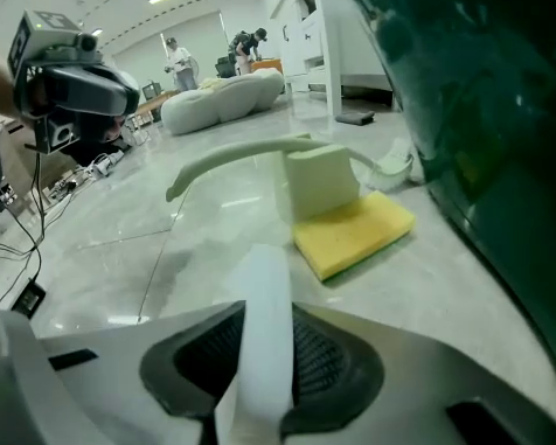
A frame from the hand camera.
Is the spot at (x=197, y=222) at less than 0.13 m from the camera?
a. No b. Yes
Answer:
a.
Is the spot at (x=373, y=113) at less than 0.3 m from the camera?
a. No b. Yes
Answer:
a.
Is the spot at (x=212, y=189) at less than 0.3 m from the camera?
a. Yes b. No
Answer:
b.
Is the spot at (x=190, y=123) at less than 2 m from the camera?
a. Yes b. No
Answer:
a.
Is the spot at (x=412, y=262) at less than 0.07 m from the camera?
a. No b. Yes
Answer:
a.
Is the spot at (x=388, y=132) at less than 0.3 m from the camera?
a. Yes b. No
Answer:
b.
